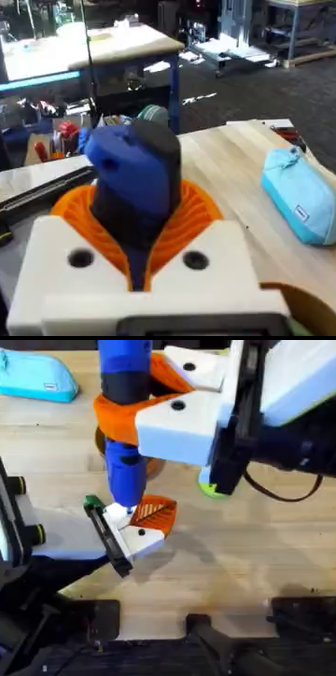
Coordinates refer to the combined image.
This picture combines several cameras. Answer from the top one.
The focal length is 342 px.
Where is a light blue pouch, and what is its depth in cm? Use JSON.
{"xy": [303, 198], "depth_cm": 62.5}
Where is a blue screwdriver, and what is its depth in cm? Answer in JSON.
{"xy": [133, 172], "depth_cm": 13.9}
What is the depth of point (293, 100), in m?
2.960
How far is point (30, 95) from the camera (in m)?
2.879
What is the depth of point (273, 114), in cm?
277.0
